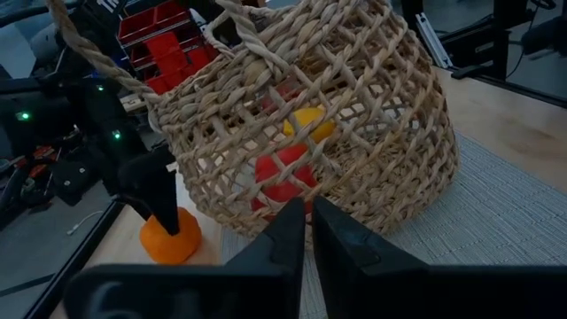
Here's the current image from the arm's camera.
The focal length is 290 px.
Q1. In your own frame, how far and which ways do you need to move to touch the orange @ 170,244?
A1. Left by 15.5 cm; down by 16.3 cm; forward by 20.5 cm.

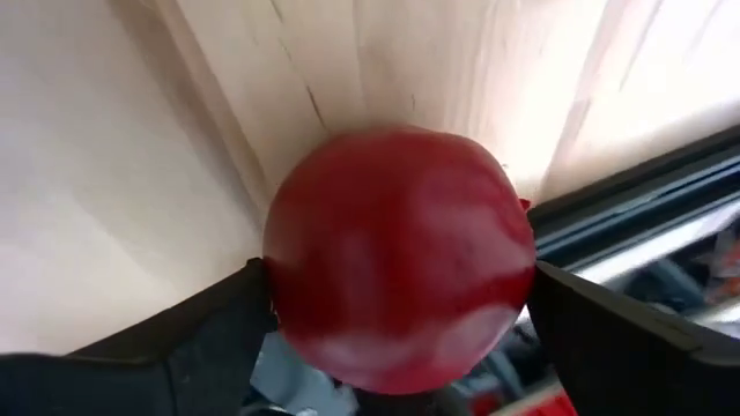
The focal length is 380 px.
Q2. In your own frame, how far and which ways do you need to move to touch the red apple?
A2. Left by 0.3 cm; up by 1.9 cm; back by 2.1 cm.

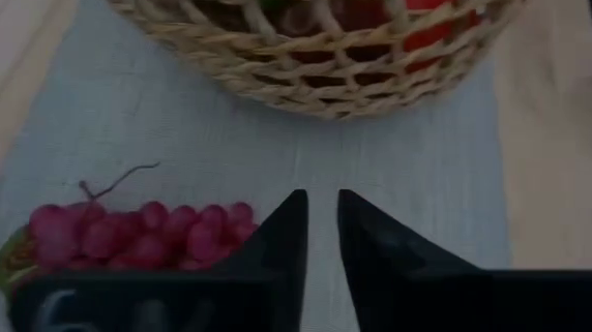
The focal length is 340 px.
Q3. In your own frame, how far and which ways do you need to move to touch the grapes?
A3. Left by 9.7 cm; down by 5.1 cm; forward by 5.9 cm.

